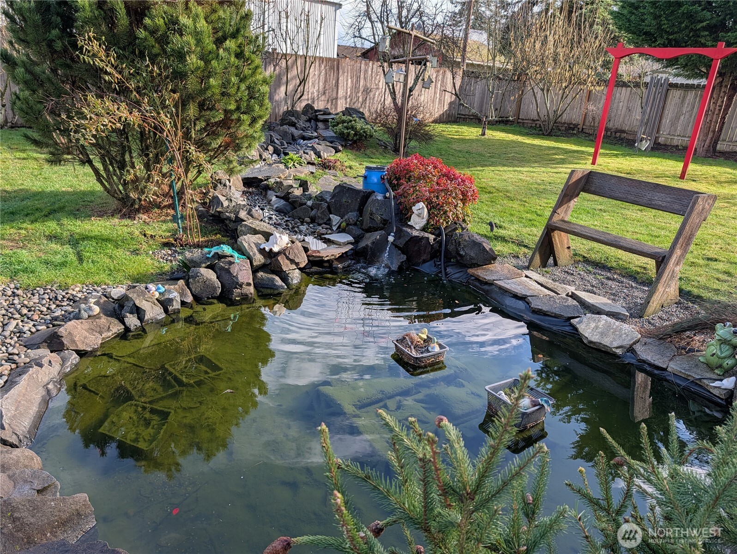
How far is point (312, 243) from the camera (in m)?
4.475
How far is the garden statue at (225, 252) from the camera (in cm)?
414.6
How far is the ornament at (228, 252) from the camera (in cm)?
414.6
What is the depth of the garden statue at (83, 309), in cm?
316.4
